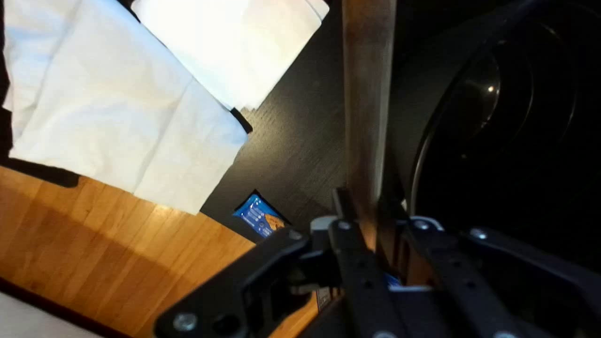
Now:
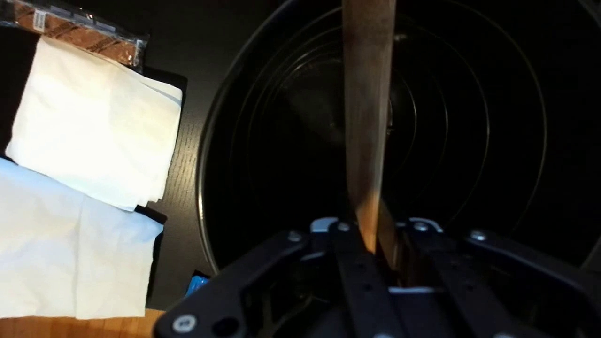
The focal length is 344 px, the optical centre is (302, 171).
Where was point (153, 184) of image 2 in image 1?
[256, 92]
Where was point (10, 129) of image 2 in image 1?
out of view
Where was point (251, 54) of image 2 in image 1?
out of view
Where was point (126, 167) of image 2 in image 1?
[239, 66]
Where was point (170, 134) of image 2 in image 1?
[296, 48]
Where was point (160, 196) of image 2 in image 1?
[256, 106]
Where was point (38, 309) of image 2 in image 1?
[99, 172]
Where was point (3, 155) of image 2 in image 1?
[128, 7]
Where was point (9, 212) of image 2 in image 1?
[115, 67]
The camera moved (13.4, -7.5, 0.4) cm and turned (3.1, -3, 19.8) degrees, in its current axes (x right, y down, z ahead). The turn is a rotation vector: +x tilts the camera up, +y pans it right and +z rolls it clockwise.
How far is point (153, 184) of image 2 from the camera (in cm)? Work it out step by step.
Match in image 1: (256, 92)
Lens distortion: small
Corrected for the turn = (256, 92) rotated by (-3.1, 3, -19.8) degrees = (254, 128)
Shift in x = 254 − 153 = 101 px
Pixels from centre = 254 − 302 = -48 px
Depth = (focal length × move right − pixels from centre × move ahead) ÷ shift = (344 × 13.4 − (-48) × 0.4) ÷ 101 = (4609.6 − (-19.2)) ÷ 101 = 4628.8 ÷ 101 = 45.8 cm
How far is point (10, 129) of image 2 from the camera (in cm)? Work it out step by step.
Match in image 1: out of view, so can't triangulate
Depth ≈ 41.6 cm
